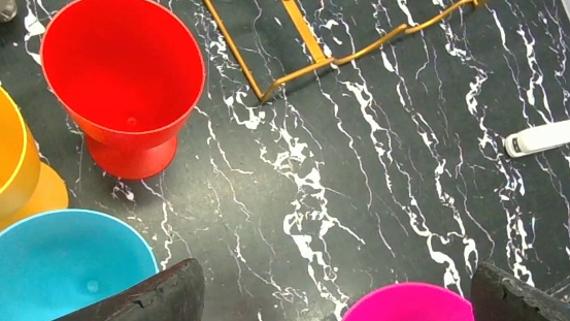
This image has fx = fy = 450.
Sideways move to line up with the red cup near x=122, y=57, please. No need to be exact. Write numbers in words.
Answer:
left fifteen centimetres
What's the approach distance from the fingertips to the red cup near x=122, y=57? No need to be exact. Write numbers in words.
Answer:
nineteen centimetres
